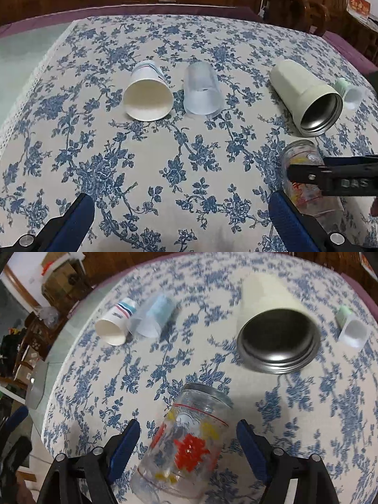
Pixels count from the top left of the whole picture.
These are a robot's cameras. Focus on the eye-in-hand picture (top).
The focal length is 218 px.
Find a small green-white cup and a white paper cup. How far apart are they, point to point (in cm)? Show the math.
Small green-white cup: at (350, 94), depth ≈ 37.2 cm
White paper cup: at (147, 97), depth ≈ 29.5 cm
Gap in the image plane ≈ 42.6 cm
Depth gap = 37.2 − 29.5 = 7.7 cm
Total distance = √(gap in the image plane² + depth gap²) = √(42.6² + 7.7²) = 43.3 cm
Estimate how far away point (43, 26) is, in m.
0.881
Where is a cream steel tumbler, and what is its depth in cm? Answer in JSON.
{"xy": [306, 101], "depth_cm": 27.8}
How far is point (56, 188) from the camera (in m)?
0.228
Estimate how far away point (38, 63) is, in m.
0.420
